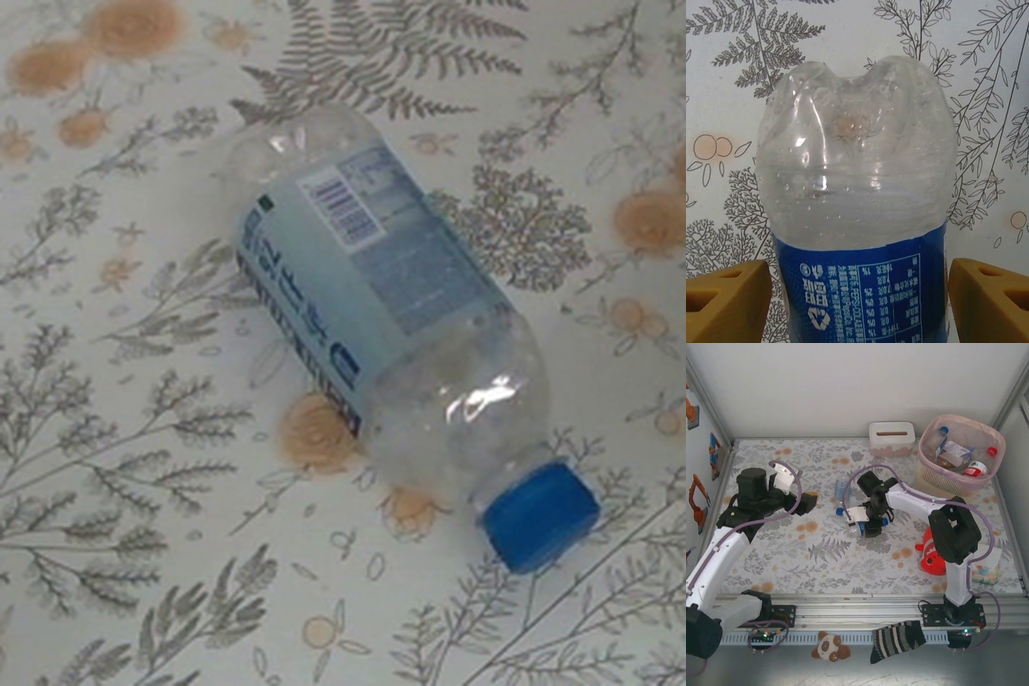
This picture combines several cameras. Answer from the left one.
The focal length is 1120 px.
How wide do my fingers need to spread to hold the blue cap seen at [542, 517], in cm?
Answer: About 3 cm
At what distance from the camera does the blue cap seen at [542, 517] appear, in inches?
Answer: About 12 in
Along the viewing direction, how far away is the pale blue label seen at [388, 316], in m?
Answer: About 0.34 m
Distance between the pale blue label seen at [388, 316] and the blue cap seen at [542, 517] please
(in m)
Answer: About 0.07 m
